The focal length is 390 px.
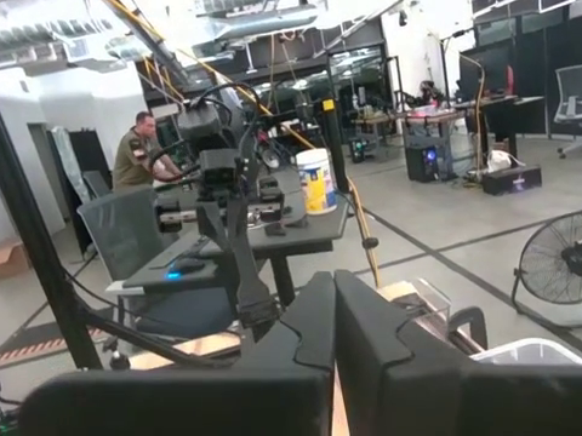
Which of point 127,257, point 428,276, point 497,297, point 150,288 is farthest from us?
point 428,276

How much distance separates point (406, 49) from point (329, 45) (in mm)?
1162

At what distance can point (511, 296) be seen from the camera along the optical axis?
2341mm

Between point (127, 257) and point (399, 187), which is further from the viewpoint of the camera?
point (399, 187)

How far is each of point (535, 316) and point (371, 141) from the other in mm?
5095

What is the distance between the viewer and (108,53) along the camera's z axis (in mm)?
5156

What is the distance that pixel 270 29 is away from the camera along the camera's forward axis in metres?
5.586

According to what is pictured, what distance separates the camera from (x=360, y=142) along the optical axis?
22.565 ft

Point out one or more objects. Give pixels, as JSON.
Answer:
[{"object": "person", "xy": [141, 145]}]

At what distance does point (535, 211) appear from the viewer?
3502 millimetres

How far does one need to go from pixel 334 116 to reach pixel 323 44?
514.6 cm

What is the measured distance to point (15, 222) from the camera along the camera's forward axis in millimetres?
716

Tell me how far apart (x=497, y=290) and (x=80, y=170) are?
505.8cm

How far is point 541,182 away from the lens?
417.2cm

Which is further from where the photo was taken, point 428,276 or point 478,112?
point 478,112

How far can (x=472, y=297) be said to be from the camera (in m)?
2.437

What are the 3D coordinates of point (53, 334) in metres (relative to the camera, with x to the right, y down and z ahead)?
(-1.889, 0.934, 3.129)

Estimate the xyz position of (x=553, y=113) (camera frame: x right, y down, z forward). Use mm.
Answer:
(3473, -1386, 5111)
